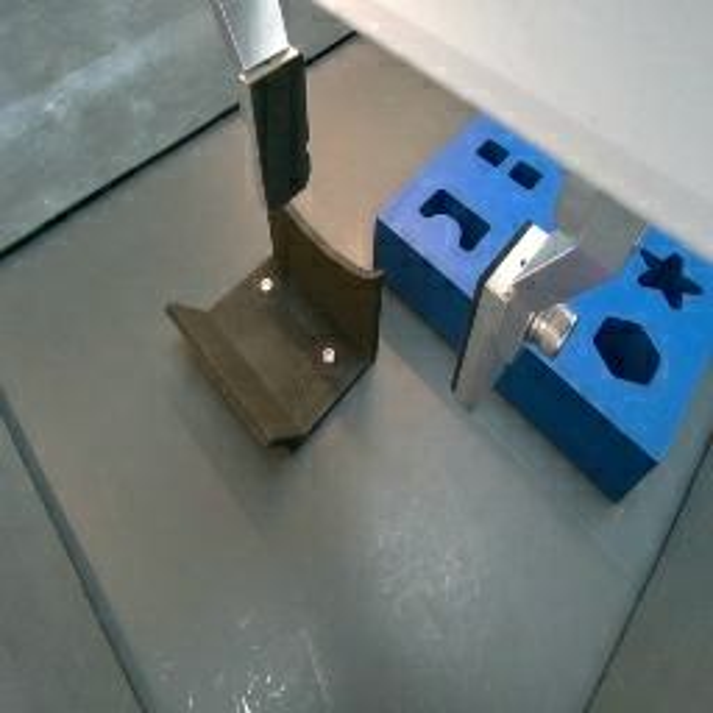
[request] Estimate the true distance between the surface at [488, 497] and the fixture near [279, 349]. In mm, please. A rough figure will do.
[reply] 173
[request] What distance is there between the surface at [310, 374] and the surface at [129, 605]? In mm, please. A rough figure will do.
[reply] 162
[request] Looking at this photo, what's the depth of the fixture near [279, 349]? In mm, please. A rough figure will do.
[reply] 338
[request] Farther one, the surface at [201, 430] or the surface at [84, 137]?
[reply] surface at [84, 137]
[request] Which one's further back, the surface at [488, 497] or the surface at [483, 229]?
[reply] surface at [483, 229]
